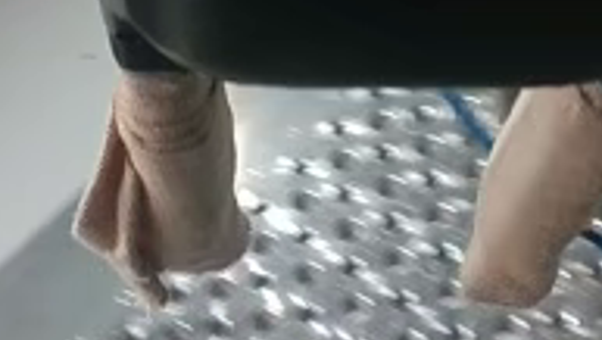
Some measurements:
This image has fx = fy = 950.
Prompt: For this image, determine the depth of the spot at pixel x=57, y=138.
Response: 357 mm

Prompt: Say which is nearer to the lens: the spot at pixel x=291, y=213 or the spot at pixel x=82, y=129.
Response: the spot at pixel x=291, y=213

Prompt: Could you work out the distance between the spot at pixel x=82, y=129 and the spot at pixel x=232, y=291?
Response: 102 mm

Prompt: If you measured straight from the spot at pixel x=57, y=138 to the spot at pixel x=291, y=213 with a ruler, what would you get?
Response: 105 mm

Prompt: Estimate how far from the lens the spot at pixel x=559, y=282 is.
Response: 268 mm

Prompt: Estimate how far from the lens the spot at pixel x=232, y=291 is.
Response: 294 mm

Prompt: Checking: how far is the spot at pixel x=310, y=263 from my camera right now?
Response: 293 mm

